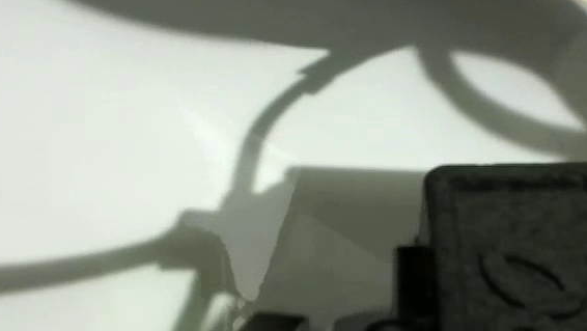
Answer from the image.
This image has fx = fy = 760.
Q1. Of the spot at (x=431, y=258) and the spot at (x=127, y=224), which one is farther from the camera?
A1. the spot at (x=127, y=224)

Q2. Please estimate how far the spot at (x=490, y=321) lies from the spot at (x=243, y=98).
A2. about 17.3 cm

Q3. Camera-to-spot at (x=457, y=250) range?
A3. about 15.0 cm

Q4. How far would I have to move to get from the spot at (x=457, y=250) to the spot at (x=127, y=224) in a straight line?
A4. about 11.2 cm

Q5. Guess how far the spot at (x=490, y=321) is from the lens.
A5. about 13.8 cm

Q6. How far is the spot at (x=126, y=200) from where the picture was taken?
A6. about 23.6 cm

Q7. Tell me the distance from the camera to the spot at (x=214, y=98).
A7. about 28.8 cm

